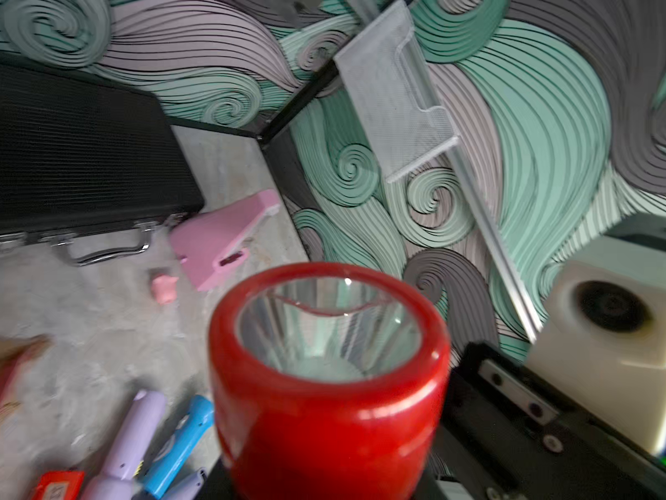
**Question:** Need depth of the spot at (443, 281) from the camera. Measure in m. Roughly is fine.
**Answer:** 0.68m.

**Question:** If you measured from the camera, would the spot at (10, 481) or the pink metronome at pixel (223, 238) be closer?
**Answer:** The spot at (10, 481).

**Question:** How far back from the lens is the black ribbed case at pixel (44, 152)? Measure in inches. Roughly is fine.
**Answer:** 13in.

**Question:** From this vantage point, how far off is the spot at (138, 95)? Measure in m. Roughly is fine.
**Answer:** 0.44m.

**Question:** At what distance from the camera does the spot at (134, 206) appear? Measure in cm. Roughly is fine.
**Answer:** 38cm.

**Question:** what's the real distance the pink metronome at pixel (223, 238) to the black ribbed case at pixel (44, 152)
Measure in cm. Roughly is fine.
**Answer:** 22cm.

